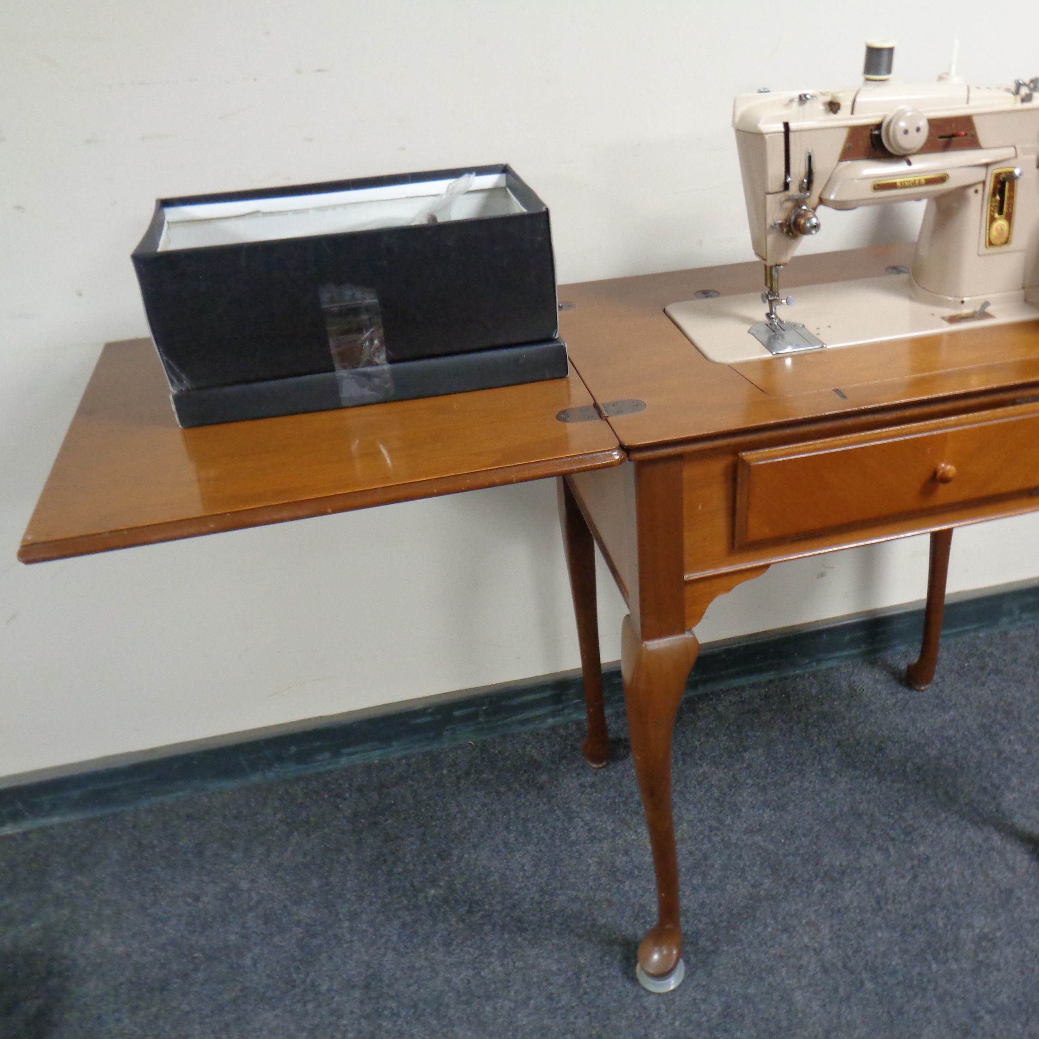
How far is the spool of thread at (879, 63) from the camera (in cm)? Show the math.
Edge pixels: (879, 41), (879, 81)
Real size ≈ 4.7 cm
Size in pixels = 81 - 41 = 40 px
Focal length ≈ 1000 px
Depth = focal length · real size / size in pixels = 1000 · 4.7 / 40 = 117.5 cm
